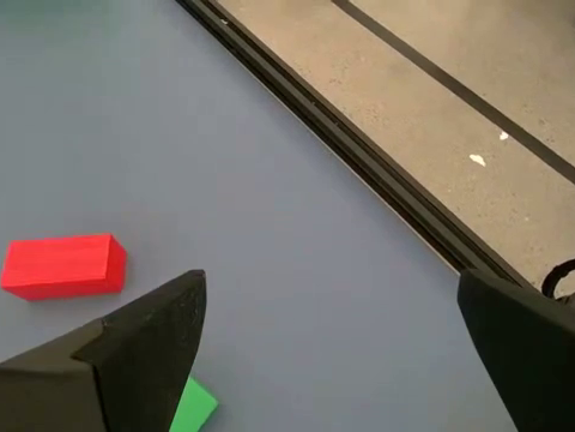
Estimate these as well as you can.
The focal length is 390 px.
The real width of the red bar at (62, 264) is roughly 38 millimeters.
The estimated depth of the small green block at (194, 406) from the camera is 208 millimeters.
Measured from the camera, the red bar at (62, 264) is 229 millimeters away.
